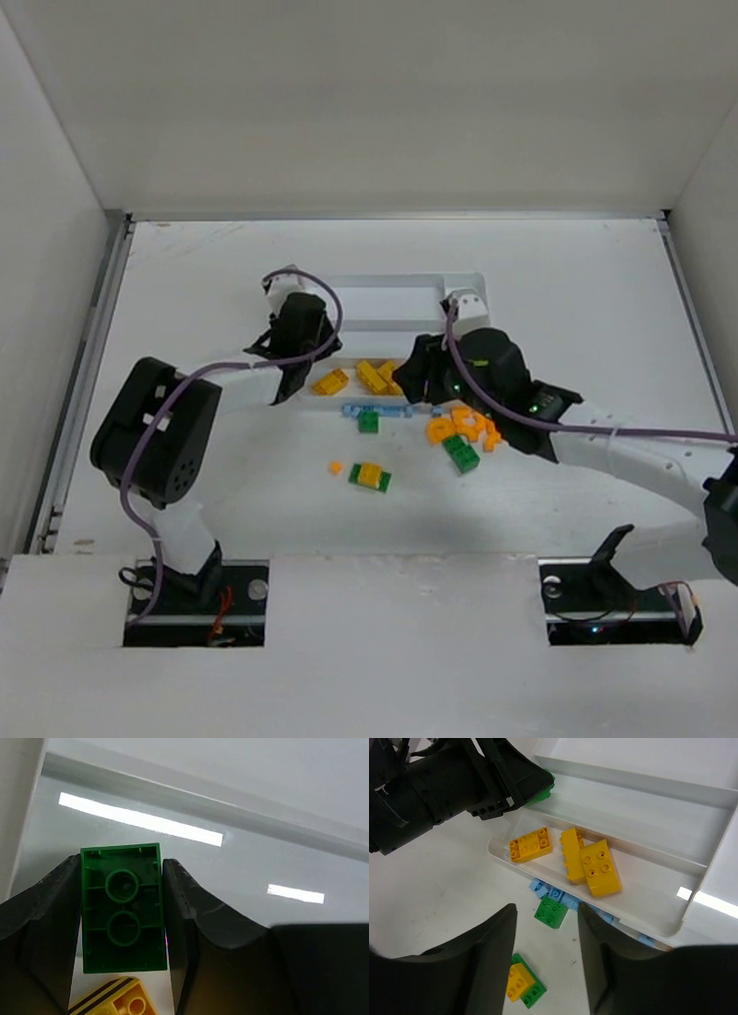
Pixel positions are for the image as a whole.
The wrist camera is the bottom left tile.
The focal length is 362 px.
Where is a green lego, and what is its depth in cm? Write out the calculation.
Pixel: (123, 909)
Edge pixels: (119, 846), (125, 972)
Span in the image = √((125 - 119)² + (972 - 846)²) = 126 px
Physical span ≈ 4.7 cm
Depth = focal length · physical span / span in the image = 362 · 4.7 / 126 = 13.5 cm
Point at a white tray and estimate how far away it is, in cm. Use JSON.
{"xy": [216, 799], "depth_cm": 20.9}
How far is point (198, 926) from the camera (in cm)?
7.8
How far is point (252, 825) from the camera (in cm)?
21.2
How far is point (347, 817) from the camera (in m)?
0.246
